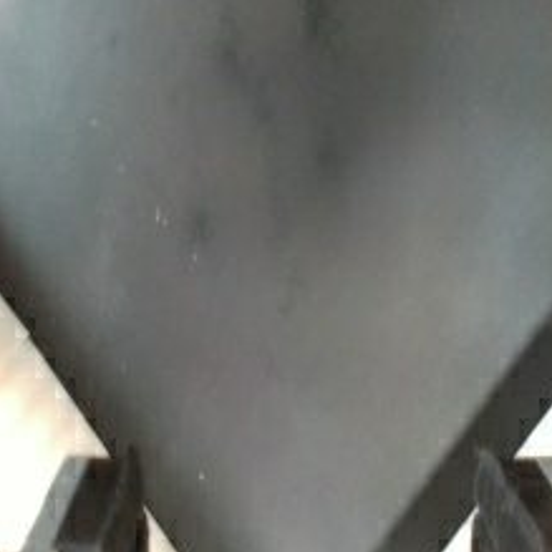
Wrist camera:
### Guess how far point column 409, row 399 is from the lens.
15.2 centimeters.

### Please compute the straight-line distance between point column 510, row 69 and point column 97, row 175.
14.3 centimeters.

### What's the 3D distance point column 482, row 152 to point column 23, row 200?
16.3 centimeters.

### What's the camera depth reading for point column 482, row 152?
13.6 centimeters.

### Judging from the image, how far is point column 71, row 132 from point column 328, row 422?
11.1 centimeters.

